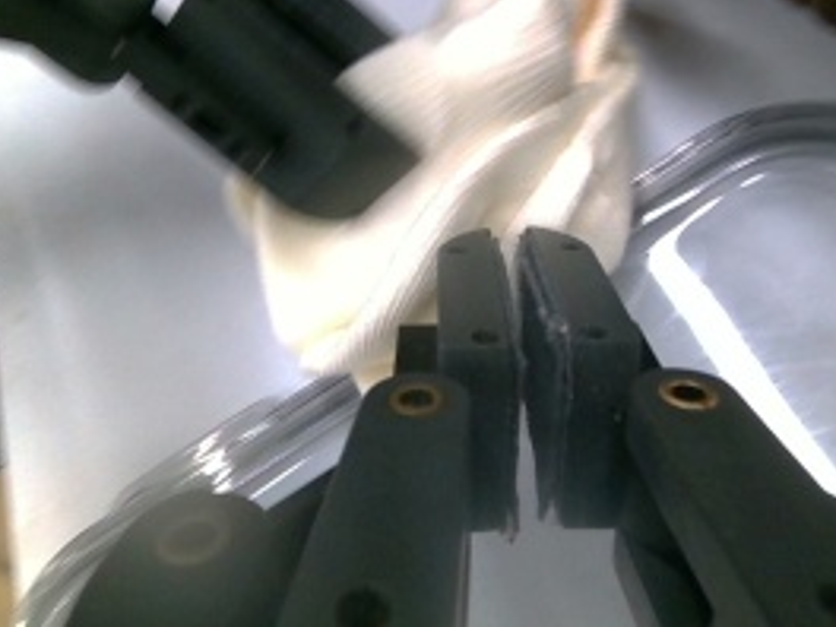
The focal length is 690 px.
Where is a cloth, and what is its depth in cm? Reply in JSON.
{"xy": [498, 90], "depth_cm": 10.3}
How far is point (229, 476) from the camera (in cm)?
13.8
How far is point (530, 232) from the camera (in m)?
0.10
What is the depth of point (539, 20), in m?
0.10
